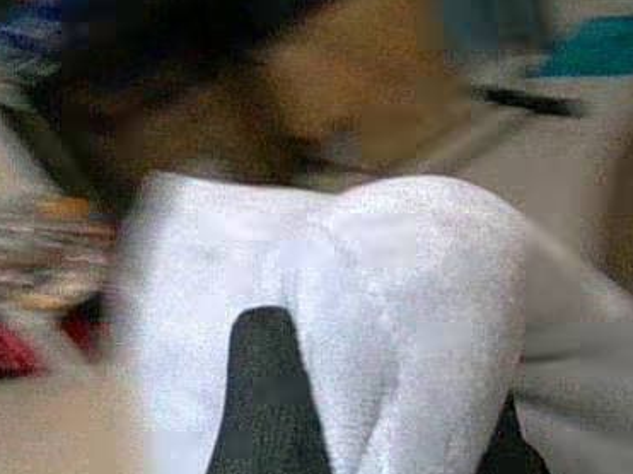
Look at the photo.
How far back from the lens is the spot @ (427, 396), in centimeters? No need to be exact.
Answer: 6cm
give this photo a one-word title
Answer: fabric
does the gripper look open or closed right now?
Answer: open, with its fingers apart
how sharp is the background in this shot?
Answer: very blurry, like motion blur
